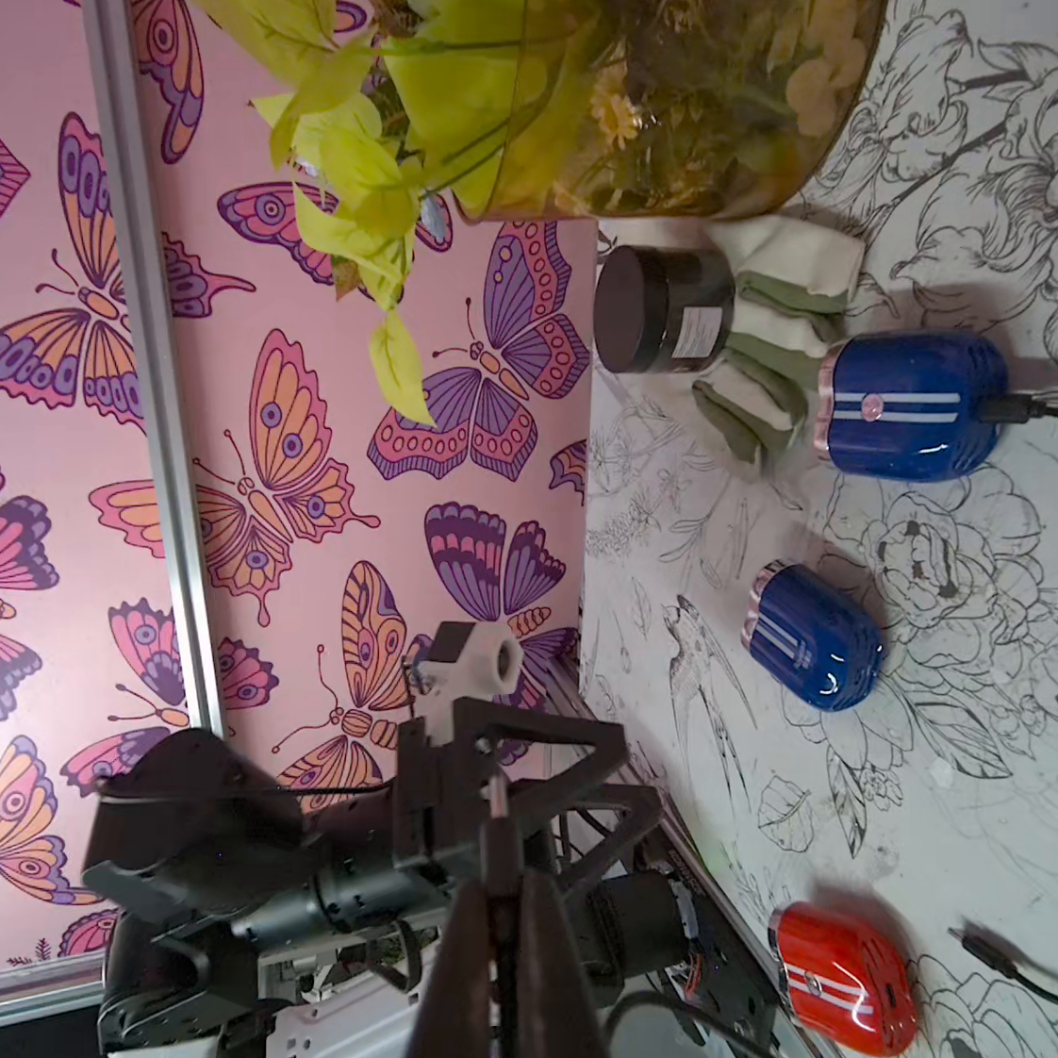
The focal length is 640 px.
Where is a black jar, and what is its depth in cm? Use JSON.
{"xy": [665, 289], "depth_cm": 36.0}
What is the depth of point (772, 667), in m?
0.331
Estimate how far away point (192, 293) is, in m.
0.575
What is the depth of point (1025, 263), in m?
0.228
